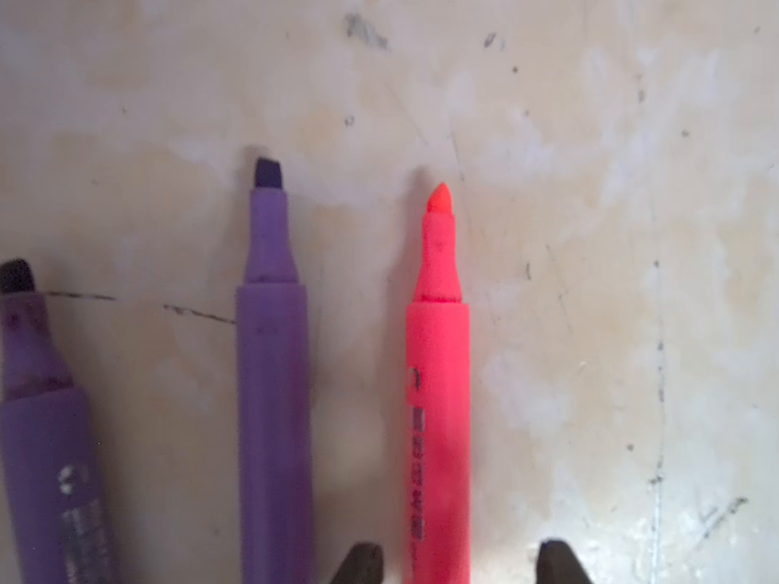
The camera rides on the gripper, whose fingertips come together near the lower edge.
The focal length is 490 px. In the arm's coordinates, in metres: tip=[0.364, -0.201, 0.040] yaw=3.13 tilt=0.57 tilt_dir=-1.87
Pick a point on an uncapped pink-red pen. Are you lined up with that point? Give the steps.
Uncapped pink-red pen: at (435, 428)
Spot straight below the gripper: (444, 541)
Offset right in the picture ~ -0.002 m
Offset up in the picture ~ 0.023 m
Picture right, in the arm's axes = (cos(yaw), sin(yaw)) = (cos(3.13), sin(3.13)) = (-1.000, 0.012)
Picture up, in the arm's axes = (-sin(yaw), cos(yaw)) = (-0.012, -1.000)
Move = offset right * picture right + offset up * picture up = -0.002 * (-1.000, 0.012) + 0.023 * (-0.012, -1.000) = (0.002, -0.023) m
Target = tip + move = (0.364, -0.201) + (0.002, -0.023) = (0.366, -0.224) m
Distance to move = sqrt(0.002**2 + (-0.023)**2) = 0.023 m
Lined up (within 0.02 m)? 0.023 >= 0.02, so no
